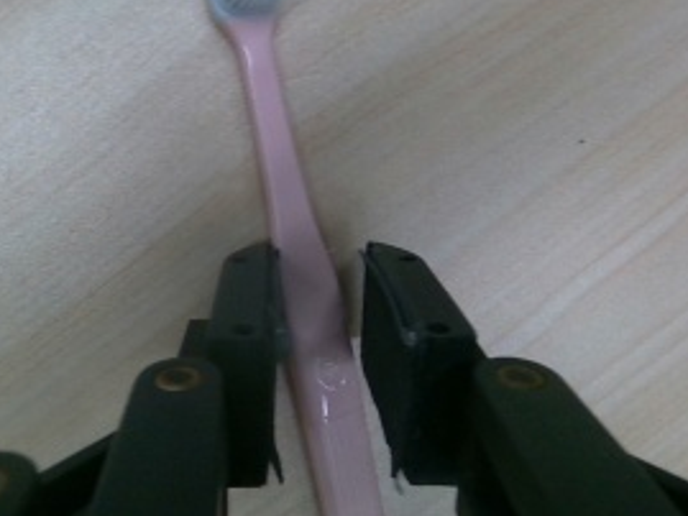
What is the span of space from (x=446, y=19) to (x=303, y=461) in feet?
0.308

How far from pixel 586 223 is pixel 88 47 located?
106 millimetres

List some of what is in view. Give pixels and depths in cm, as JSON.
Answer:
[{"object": "pink toothbrush", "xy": [287, 192], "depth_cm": 10.5}]

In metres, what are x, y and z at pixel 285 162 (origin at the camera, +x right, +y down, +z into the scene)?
(-0.011, -0.018, 0.104)

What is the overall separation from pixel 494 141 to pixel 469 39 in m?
0.020

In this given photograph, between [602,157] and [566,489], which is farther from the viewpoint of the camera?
[602,157]

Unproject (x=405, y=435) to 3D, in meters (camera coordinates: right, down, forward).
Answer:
(0.008, 0.023, 0.075)

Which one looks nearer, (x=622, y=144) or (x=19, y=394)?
(x=19, y=394)

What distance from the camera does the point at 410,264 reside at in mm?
89

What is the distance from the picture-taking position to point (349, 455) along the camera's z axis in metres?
0.113

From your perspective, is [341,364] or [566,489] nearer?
[566,489]

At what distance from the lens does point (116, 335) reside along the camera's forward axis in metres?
0.102

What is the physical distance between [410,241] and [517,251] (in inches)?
0.94

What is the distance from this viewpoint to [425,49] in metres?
0.109

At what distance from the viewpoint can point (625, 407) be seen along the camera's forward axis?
0.138m

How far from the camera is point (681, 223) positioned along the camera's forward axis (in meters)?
0.132

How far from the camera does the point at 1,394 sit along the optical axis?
0.321 feet

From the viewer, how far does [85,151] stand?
0.094 meters
